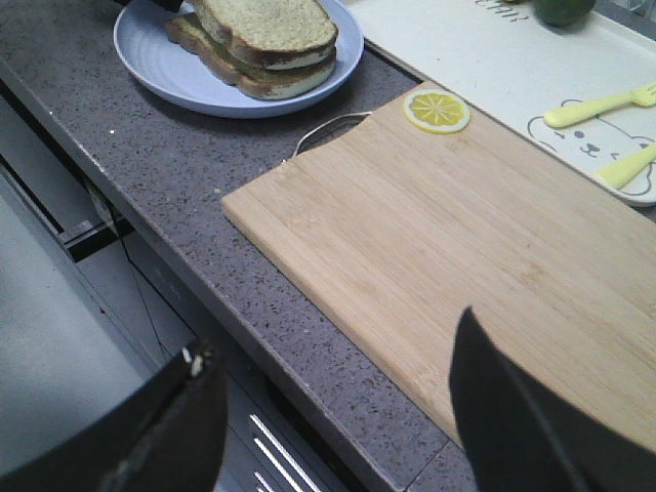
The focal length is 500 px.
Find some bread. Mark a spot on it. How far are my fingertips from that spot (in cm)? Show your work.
Where the fingertips would meet: at (337, 372), depth ≈ 11.7 cm
Bread: at (272, 35), depth ≈ 42.3 cm
Forward = object depth − fingertip depth = 42.3 − 11.7 = 30.6 cm
Right of the fingertips ≈ -4.7 cm
Down from the fingertips ≈ -19.8 cm
Total distance = √(forward² + right² + down²) = √(30.6² + (-4.7)² + (-19.8)²) = 36.7 cm
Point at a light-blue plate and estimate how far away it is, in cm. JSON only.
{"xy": [160, 64], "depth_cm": 47.0}
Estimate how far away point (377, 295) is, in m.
0.321
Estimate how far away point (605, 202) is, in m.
0.391
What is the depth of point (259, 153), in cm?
41.7
